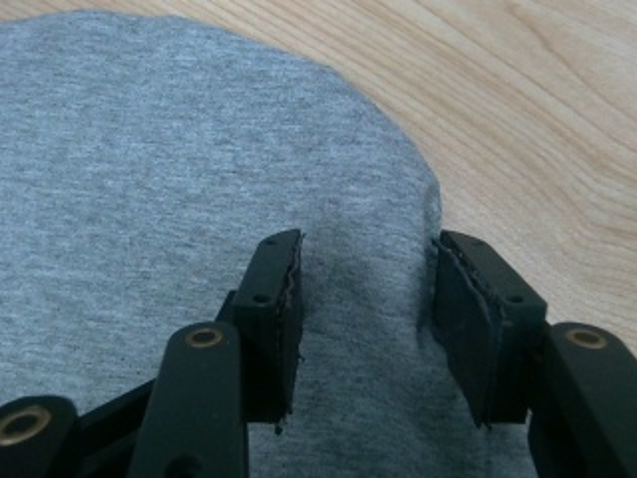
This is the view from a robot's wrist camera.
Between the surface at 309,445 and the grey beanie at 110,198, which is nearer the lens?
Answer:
Going with the surface at 309,445.
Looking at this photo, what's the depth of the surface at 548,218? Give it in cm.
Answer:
The depth is 11.5cm.
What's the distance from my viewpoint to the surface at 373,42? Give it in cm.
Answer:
Estimated at 12.7cm.
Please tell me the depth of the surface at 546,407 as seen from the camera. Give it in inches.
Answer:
The depth is 2.4in.
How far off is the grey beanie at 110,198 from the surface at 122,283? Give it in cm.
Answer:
The distance is about 2.3cm.
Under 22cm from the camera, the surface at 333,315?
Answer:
Yes.
